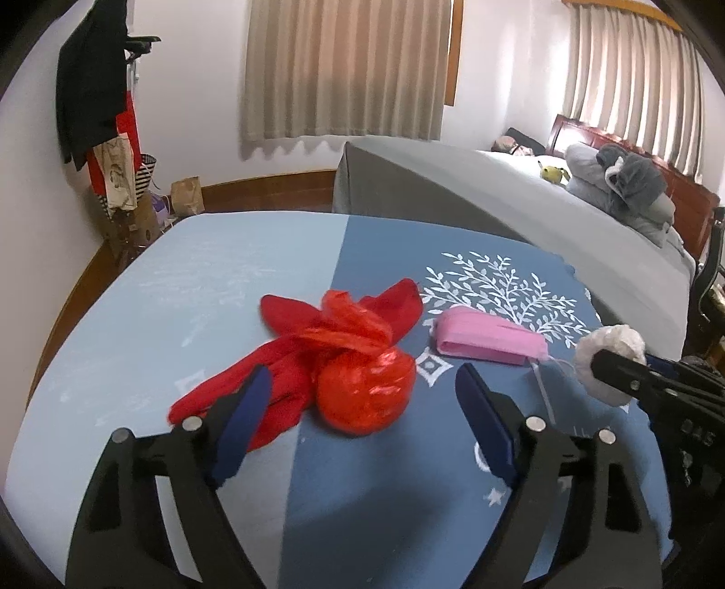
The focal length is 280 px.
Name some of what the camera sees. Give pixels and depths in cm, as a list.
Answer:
- red bag (365, 394): 13.0 cm
- pink mask (490, 342): 18.3 cm
- red cloth (290, 381): 13.9 cm

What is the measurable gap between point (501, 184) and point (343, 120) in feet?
4.374

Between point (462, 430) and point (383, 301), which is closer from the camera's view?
point (462, 430)

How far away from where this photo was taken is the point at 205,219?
1.155 feet

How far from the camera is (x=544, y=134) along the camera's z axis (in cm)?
202.9

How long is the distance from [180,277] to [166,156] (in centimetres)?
186.8

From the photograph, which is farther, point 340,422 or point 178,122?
point 178,122

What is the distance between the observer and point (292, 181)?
6.171 feet

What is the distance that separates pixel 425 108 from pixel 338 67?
77.2 cm

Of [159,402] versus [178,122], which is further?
[178,122]

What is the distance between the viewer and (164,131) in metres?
1.235

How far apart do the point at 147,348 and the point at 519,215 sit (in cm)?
79.1

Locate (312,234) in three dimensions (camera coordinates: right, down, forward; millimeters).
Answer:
(-63, -76, 323)

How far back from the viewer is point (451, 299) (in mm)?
248

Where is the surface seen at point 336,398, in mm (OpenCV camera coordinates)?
(-14, 50, 131)

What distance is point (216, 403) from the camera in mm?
77

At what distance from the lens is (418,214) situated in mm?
963

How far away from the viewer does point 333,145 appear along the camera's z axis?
183.0 centimetres
